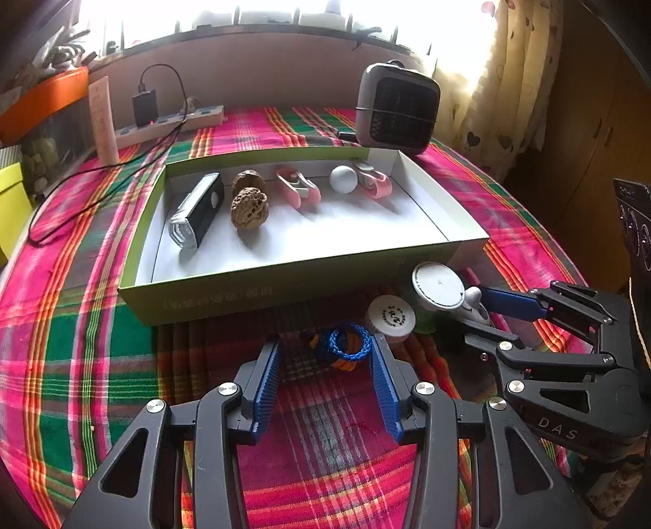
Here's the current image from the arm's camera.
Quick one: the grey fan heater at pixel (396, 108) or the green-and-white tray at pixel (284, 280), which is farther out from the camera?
the grey fan heater

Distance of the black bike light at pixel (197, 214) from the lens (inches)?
6.1 inches

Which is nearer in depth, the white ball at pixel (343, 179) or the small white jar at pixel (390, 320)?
the small white jar

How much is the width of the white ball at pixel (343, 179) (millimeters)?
26 millimeters

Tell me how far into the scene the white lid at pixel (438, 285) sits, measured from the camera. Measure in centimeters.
13.0 centimeters

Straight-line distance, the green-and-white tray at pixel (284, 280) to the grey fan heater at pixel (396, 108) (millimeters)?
297 millimeters

